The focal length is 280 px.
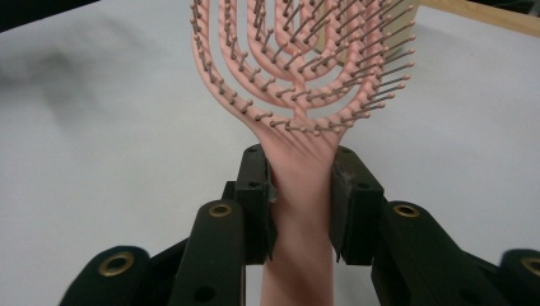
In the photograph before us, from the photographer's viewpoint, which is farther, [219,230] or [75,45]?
[75,45]

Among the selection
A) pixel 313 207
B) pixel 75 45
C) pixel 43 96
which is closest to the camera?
pixel 313 207

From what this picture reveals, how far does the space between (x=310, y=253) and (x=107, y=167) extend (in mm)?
198

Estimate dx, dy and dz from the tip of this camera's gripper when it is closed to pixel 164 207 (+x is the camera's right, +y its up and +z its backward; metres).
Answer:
(-0.082, -0.032, -0.081)

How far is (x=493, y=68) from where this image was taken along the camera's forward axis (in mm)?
263

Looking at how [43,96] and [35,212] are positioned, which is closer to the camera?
[35,212]

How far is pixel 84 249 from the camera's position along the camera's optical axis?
0.178 m

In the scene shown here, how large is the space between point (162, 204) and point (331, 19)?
16.6 centimetres

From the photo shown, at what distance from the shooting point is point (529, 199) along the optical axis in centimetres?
17.6

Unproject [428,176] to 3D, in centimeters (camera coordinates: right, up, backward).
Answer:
(11.1, -1.7, -19.3)

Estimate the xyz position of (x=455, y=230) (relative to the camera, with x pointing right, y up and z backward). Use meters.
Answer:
(0.113, -0.047, -0.167)

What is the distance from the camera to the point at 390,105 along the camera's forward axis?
0.242m

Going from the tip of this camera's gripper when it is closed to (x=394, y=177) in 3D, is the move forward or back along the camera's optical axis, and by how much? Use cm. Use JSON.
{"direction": "forward", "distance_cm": 8.1}

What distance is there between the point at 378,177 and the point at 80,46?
15.47 inches

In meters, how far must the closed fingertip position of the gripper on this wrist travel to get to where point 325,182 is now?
0.027

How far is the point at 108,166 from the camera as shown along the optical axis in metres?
0.222

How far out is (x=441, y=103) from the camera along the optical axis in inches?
9.36

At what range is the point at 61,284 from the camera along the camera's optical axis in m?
0.165

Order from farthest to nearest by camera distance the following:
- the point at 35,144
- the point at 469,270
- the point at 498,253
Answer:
the point at 35,144 > the point at 498,253 > the point at 469,270

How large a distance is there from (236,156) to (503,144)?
201 millimetres

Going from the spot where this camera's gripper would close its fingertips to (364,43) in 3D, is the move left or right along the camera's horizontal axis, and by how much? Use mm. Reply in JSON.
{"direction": "right", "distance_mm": 19}

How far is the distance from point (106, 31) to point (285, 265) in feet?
1.396

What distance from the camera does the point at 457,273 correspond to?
49mm

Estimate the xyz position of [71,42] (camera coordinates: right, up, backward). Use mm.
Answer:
(-263, 146, -366)

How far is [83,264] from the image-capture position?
17.1 cm

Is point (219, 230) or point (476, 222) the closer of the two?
point (219, 230)
